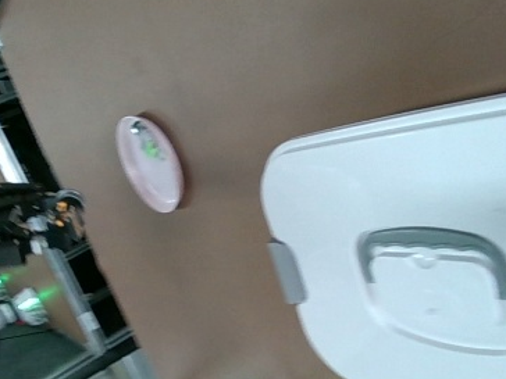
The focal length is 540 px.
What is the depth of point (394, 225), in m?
0.38
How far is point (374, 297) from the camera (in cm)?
42.7
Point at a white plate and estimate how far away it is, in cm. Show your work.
Position in the image: (146, 154)
Edge pixels: (128, 117), (174, 209)
Size in pixels = sqrt((174 - 128)**2 + (209 - 117)**2) = 103 px
Actual size ~ 17.7 cm
Depth = focal length * actual size / size in pixels = 540 * 17.7 / 103 = 92.8 cm
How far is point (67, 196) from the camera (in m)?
0.54
